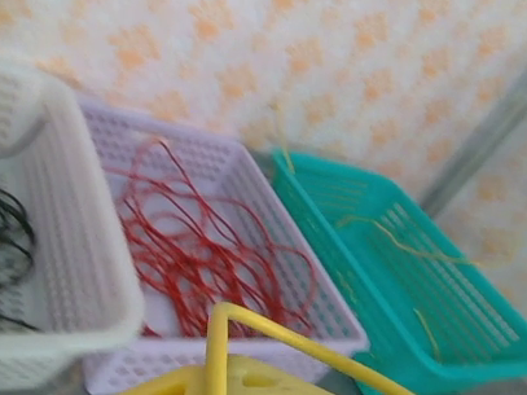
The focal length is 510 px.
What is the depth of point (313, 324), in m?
0.52
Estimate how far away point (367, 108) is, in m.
0.75
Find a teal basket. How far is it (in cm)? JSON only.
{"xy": [444, 332], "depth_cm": 67.6}
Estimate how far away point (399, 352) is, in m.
0.47
